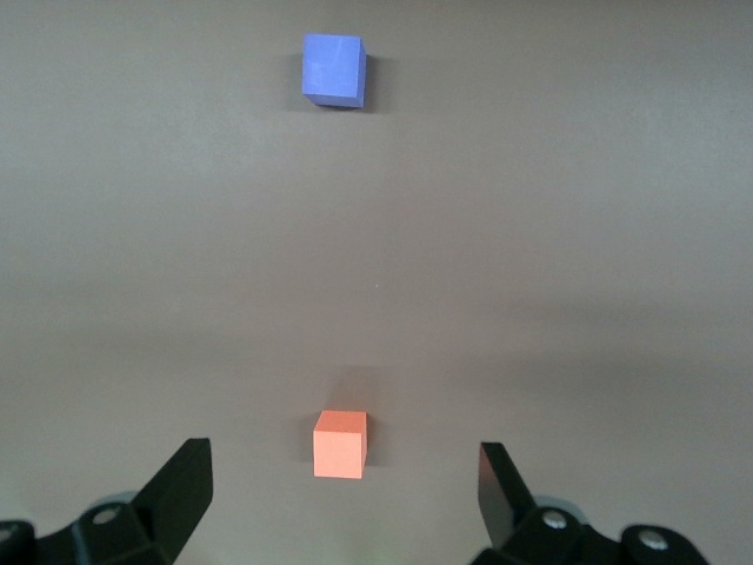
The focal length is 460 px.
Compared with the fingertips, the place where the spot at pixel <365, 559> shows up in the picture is lower.
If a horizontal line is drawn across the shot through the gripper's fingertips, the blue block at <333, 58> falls above it.
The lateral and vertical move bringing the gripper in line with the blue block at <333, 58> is 3.4 cm left and 25.9 cm up.
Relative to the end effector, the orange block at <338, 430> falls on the left.
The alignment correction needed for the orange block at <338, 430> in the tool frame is 3.8 cm left and 17.1 cm down.
